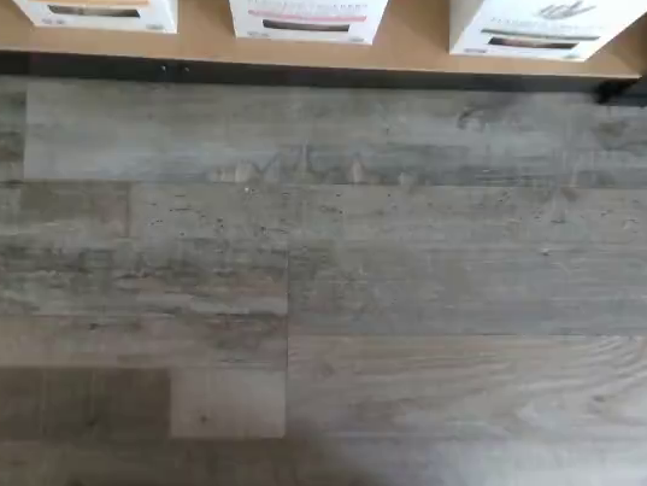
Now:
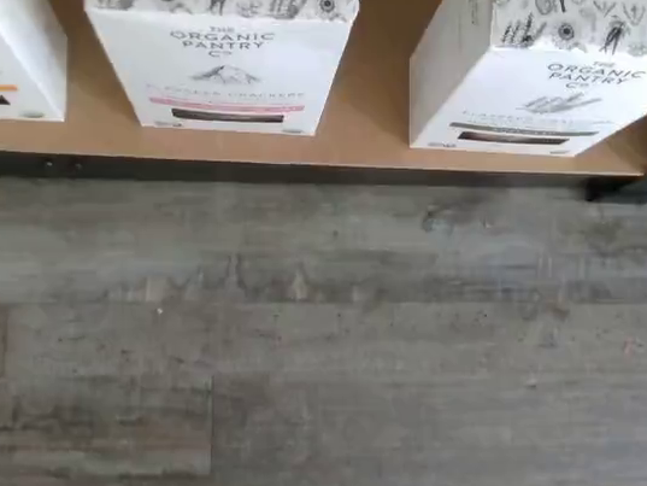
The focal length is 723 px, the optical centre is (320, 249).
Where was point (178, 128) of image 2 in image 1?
[265, 38]
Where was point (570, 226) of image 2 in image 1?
[583, 124]
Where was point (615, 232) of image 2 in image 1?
[620, 130]
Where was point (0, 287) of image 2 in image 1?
[124, 168]
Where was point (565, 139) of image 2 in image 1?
[575, 43]
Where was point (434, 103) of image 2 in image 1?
[468, 12]
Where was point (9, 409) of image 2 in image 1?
[133, 262]
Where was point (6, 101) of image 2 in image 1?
[138, 15]
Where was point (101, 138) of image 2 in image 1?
[205, 46]
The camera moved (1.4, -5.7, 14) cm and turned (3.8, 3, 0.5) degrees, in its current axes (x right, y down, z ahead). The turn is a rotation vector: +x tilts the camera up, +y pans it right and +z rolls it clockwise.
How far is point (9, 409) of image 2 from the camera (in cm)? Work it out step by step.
Same point in image 1: (133, 262)
Lens distortion: small
With the camera's turn undone = (133, 262) rotated by (-3.8, -3, -0.5) degrees = (92, 313)
Disparity in y = 313 - 409 = -96 px
Pixels from centre = 313 - 249 = 64 px
Depth = (focal length * move down - pixels from centre * move ahead) / disparity = (723 * (-5.7) - 64 * 14) / (-96) = (-4121.1 - 896) / (-96) = -5017.1 / (-96) = 52.3 cm
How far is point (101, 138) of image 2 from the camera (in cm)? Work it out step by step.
Same point in image 1: (205, 46)
Lens distortion: small
With the camera's turn undone = (205, 46) rotated by (-3.8, -3, -0.5) degrees = (166, 96)
Disparity in x = 166 - 101 = 65 px
Pixels from centre = 166 - 320 = -154 px
Depth = (focal length * move right - pixels from centre * move ahead) / disparity = (723 * 1.4 - (-154) * 14) / 65 = (1012.2 - (-2156)) / 65 = 3168.2 / 65 = 48.7 cm
